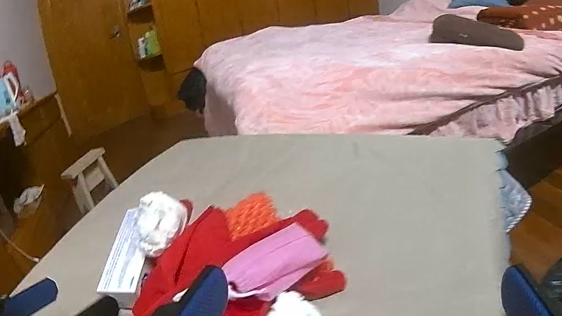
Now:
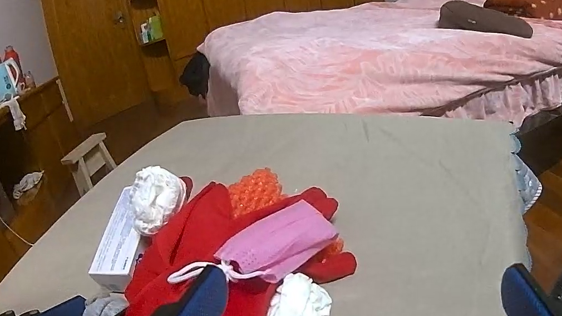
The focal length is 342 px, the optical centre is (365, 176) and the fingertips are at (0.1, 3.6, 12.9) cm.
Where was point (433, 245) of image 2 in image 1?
[417, 263]
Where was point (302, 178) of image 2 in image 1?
[295, 199]
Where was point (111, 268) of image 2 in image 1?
[118, 286]
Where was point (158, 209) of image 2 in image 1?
[162, 233]
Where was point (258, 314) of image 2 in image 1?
out of view
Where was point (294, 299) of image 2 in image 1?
[287, 314]
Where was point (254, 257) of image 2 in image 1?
[250, 277]
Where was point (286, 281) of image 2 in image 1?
[279, 298]
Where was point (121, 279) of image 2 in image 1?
[128, 296]
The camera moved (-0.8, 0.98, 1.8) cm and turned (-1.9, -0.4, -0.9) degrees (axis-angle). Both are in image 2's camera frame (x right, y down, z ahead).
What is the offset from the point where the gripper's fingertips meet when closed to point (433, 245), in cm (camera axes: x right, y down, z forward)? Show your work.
Match in image 1: (417, 263)
Lens distortion: small
Corrected for the turn = (417, 263) rotated by (1.9, 0.4, 0.9) degrees = (418, 252)
Disparity in x = 418 - 433 = -15 px
Pixels from centre = 418 - 365 = 53 px
Depth = (focal length · move right - pixels from centre · move ahead) / disparity = (342 · (-0.8) - 53 · 1.8) / (-15) = (-273.6 - 95.4) / (-15) = -369 / (-15) = 24.6 cm
Right of the camera ≈ 5.0 cm
Down from the camera ≈ 5.1 cm
From the fingertips = (right, down, depth) - fingertips = (5.0, 5.1, 24.6) - (0.1, 3.6, 12.9) = (4.9, 1.5, 11.7) cm
Would the fingertips close on that exact spot? no
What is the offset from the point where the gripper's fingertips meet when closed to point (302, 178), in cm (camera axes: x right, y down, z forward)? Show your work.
Match in image 1: (295, 199)
Lens distortion: small
Corrected for the turn = (295, 199) rotated by (1.9, 0.4, 0.9) degrees = (297, 187)
Disparity in y = 187 - 178 = 9 px, too small to triangulate
Depth by eye ≈ 36.1 cm
Right of the camera = (x - centre x) · depth / focal length = (302 - 365) · 36.1 / 342 = -6.7 cm
Down from the camera = (y - centre y) · depth / focal length = (178 - 176) · 36.1 / 342 = 0.2 cm
From the fingertips = (right, down, depth) - fingertips = (-6.7, 0.2, 36.1) - (0.1, 3.6, 12.9) = (-6.8, -3.4, 23.2) cm
Would the fingertips close on that exact spot? no
